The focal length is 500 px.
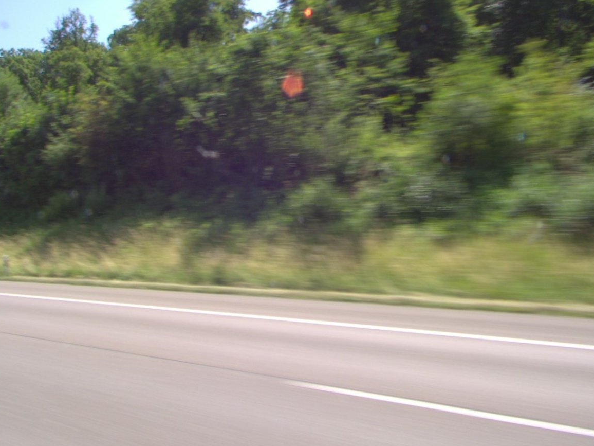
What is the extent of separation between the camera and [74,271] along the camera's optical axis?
21.4m

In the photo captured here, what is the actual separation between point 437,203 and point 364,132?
337 inches

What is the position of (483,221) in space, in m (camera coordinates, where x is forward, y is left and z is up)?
(17.65, -6.27, 0.02)

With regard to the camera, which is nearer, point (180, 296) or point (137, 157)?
point (180, 296)

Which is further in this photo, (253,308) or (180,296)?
(180,296)

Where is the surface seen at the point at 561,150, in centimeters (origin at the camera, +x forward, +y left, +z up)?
(1987, -985, 258)

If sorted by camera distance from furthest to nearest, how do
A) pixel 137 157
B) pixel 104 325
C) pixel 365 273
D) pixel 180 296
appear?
pixel 137 157 → pixel 365 273 → pixel 180 296 → pixel 104 325

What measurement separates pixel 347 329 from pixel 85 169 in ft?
85.4

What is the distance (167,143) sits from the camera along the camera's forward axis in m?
28.3

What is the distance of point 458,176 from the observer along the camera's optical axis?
20643 mm

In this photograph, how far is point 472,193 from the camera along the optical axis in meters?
17.6

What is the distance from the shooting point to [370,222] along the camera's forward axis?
18.5 m

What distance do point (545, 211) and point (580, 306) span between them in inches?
222

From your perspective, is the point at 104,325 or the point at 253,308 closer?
the point at 104,325

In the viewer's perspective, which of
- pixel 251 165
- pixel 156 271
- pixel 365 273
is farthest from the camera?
pixel 251 165

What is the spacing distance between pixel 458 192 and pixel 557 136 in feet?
16.4

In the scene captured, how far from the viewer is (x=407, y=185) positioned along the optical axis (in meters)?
21.4

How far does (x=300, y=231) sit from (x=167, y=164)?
41.4 feet

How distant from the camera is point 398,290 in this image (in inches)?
580

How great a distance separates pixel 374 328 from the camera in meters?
8.91

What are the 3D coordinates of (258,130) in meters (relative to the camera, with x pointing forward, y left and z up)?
(23.99, 1.86, 4.22)

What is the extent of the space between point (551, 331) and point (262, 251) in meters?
11.4

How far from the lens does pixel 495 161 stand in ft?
65.7
